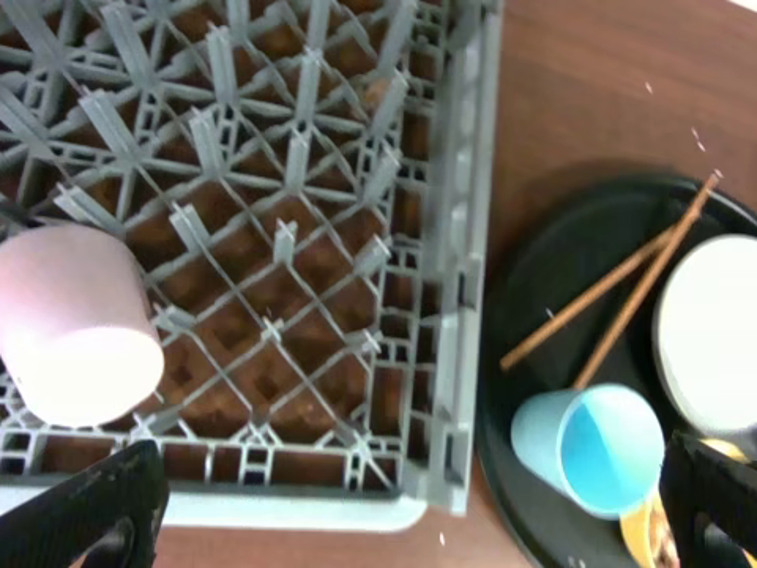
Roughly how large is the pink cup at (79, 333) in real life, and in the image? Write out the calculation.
Physical size: about 10.3 cm
Opposite edges: (29, 231), (120, 414)
Size in pixels = sqrt((120 - 29)^2 + (414 - 231)^2) = 204 px
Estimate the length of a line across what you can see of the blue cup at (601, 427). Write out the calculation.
Physical size: about 7.7 cm
Opposite edges: (558, 489), (629, 388)
Size in pixels = sqrt((629 - 558)^2 + (489 - 388)^2) = 123 px
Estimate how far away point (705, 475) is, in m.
0.082
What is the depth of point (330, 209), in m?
0.367
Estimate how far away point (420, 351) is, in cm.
36.4
